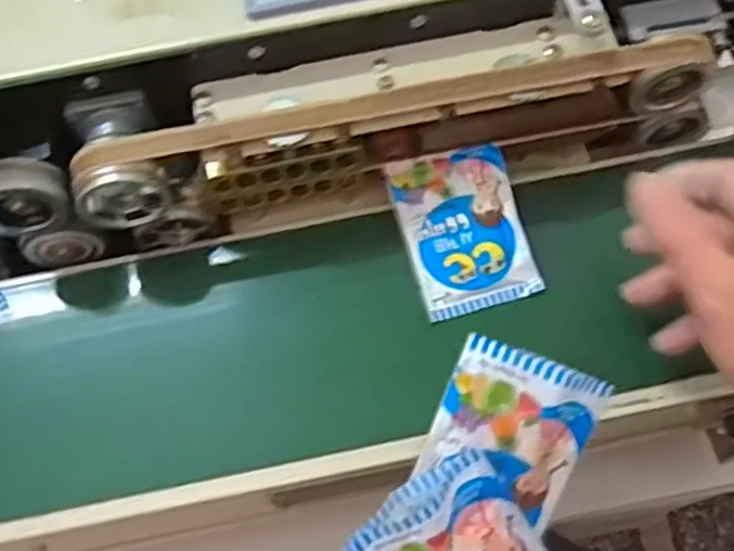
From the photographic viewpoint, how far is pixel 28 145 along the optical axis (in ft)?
1.317

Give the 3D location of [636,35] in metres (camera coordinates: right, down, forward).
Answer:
(0.146, -0.130, 0.415)

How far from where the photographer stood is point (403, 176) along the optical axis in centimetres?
43.5

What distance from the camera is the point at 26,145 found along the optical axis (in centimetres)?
40.1

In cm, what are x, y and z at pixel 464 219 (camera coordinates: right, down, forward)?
(5.5, -3.2, 42.9)

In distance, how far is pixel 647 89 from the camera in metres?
0.421

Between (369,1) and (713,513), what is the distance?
105.3 centimetres

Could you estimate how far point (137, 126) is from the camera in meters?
0.403

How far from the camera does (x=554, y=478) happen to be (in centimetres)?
30.7

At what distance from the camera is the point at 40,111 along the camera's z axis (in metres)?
0.398

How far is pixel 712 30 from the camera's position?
0.418 meters

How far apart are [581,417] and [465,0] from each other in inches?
8.86

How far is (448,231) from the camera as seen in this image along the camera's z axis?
0.429m

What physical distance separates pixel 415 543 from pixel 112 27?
300 millimetres

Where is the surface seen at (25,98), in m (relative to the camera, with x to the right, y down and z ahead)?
(-0.182, -0.094, 0.393)
